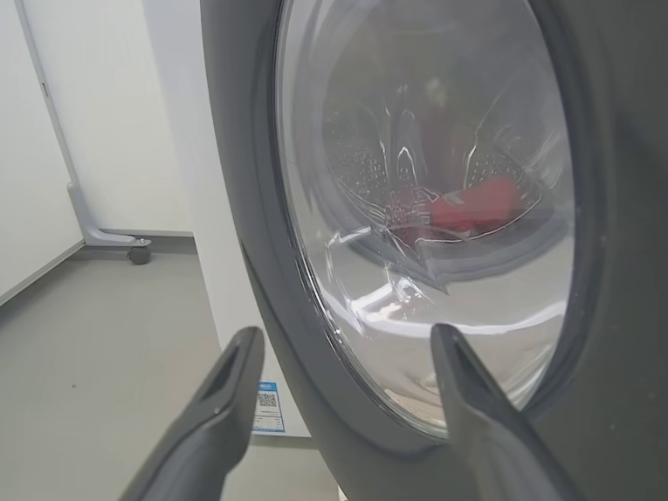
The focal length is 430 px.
If you measured from the camera, would the spot at (123, 163) or the spot at (192, 118) be closer?
spot at (192, 118)

Check if the spot at (49, 327) is closer to camera than the spot at (225, 291). (yes/no)
No

How far from the camera would you say the spot at (15, 59) is (centimeters)? Number only.
95.4

How far away does the spot at (102, 9) sit from the point where this was shot (centimeters)? Number only.
92.8

Measure the straight-line distance from the spot at (192, 118) to the spot at (102, 9). (Unit: centimeters) Number only.
75.1

